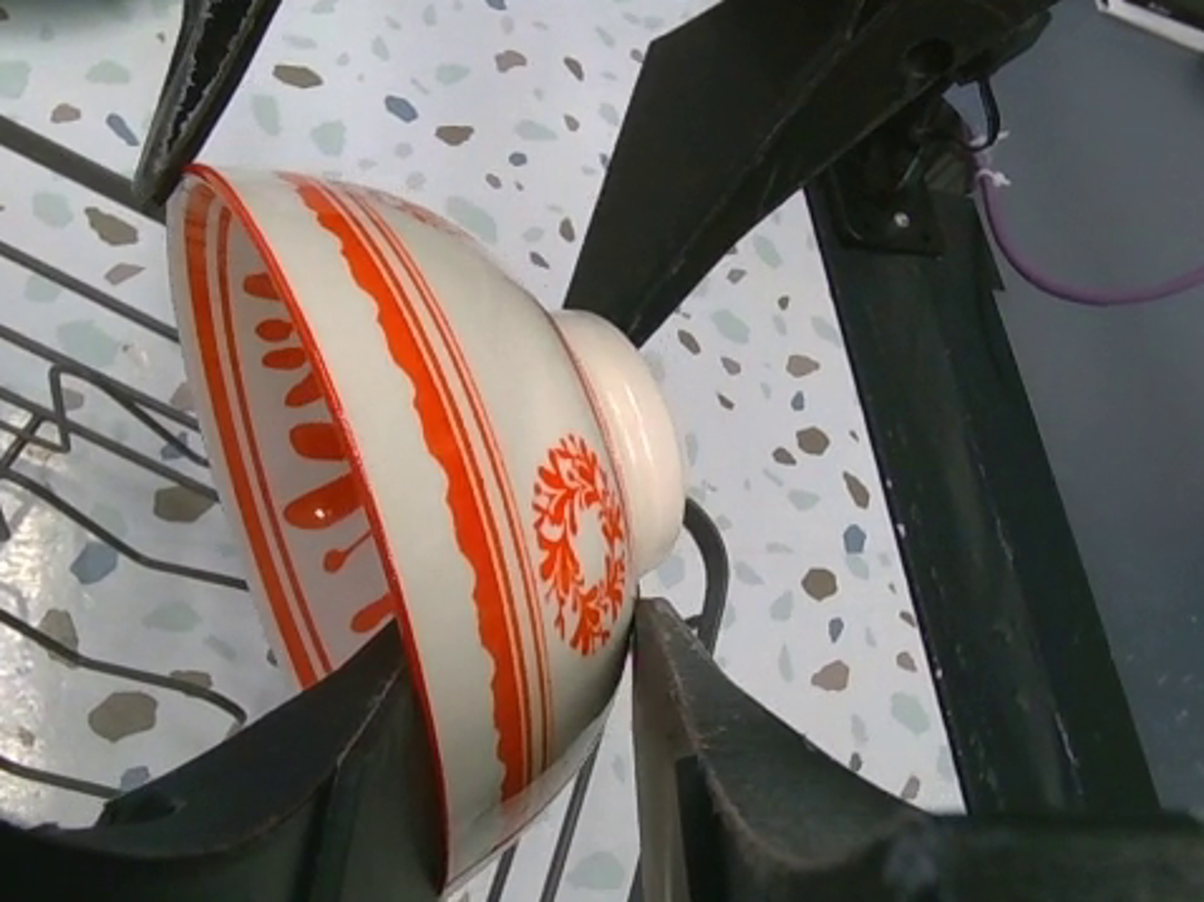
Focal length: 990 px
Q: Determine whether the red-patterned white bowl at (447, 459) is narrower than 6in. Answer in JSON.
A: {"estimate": true}
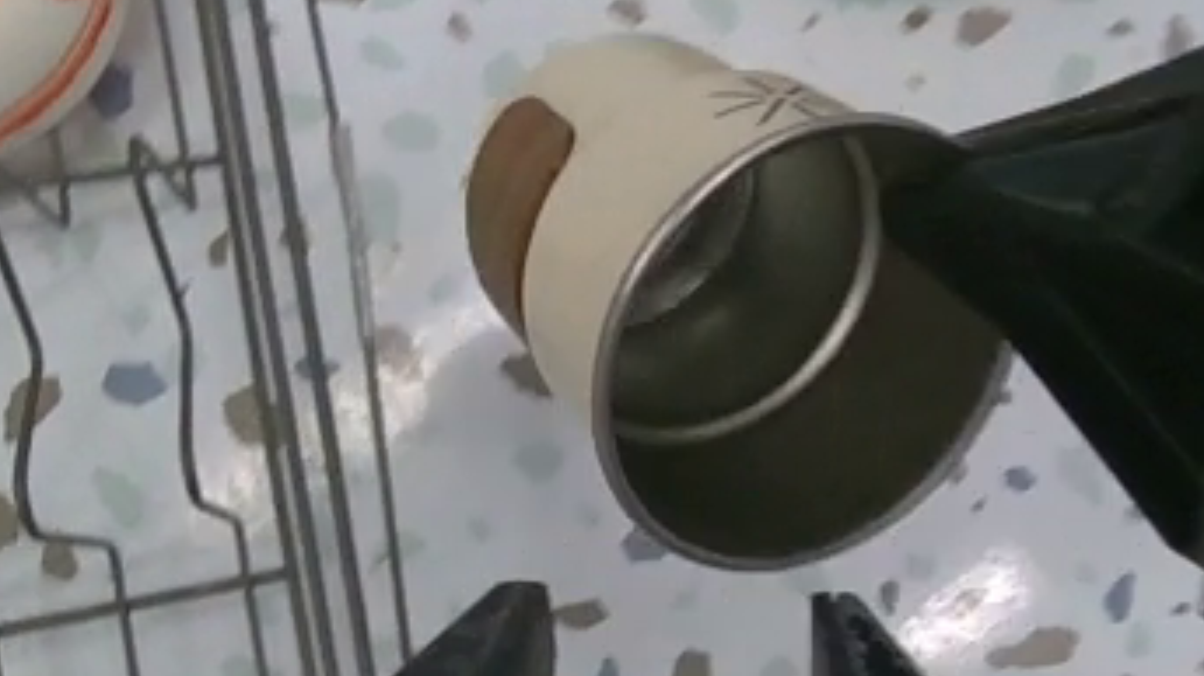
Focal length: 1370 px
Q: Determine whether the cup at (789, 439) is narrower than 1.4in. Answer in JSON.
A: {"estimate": false}
